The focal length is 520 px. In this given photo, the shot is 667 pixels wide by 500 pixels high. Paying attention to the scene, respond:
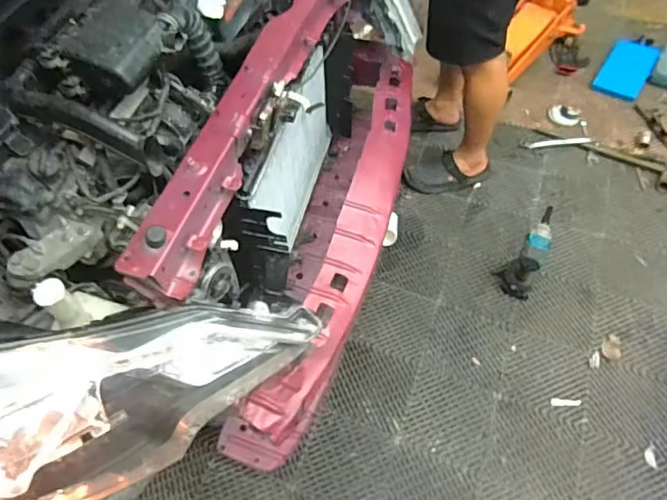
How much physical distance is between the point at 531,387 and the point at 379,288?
1.574ft

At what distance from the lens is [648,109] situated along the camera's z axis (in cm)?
201.6

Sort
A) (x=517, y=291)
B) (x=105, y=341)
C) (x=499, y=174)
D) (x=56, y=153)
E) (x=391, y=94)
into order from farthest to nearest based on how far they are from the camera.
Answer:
(x=499, y=174) → (x=517, y=291) → (x=391, y=94) → (x=56, y=153) → (x=105, y=341)

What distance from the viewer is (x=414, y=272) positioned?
5.481ft

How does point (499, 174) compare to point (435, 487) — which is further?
point (499, 174)

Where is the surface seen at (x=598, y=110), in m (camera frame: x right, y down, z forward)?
(1.018, -0.550, 2.061)

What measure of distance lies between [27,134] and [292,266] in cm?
72.8

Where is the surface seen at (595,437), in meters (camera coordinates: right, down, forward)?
(0.641, 0.454, 1.419)

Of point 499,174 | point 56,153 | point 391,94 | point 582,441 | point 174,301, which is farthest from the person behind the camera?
point 499,174

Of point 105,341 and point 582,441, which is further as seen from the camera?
point 582,441

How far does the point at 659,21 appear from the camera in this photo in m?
2.382

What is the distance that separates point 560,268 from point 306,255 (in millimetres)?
803

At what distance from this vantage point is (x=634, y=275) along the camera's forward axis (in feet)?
5.465

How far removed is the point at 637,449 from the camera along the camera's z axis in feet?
4.607

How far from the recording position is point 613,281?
165.2cm

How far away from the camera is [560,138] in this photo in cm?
197.1

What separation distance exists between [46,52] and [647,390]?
1633 millimetres

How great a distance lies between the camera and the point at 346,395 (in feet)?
4.779

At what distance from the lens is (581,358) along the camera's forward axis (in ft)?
4.996

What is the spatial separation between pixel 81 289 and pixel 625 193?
5.625 ft

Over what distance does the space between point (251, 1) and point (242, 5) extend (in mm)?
45

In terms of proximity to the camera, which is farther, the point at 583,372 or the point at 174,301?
the point at 583,372

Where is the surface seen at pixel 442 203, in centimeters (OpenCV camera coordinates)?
(36.7, -16.7, 181.8)
